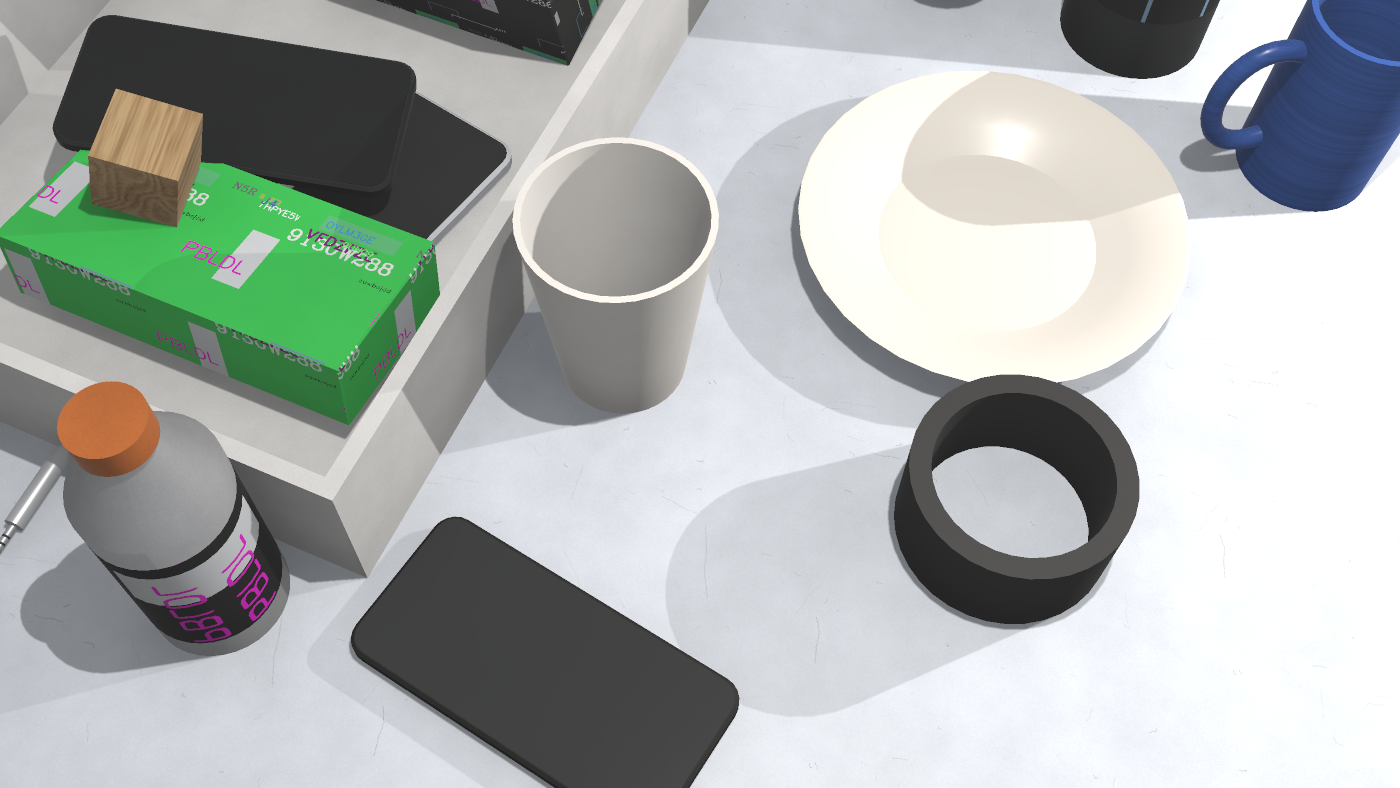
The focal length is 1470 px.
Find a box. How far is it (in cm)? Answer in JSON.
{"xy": [234, 281], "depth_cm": 63.7}
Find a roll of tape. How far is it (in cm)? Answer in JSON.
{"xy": [1045, 436], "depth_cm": 64.3}
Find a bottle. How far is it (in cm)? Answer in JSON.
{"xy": [170, 520], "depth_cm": 51.5}
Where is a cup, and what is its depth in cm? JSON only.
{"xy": [617, 248], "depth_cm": 65.8}
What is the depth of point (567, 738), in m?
0.583
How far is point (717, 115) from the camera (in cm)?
75.7
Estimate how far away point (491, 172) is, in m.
0.722
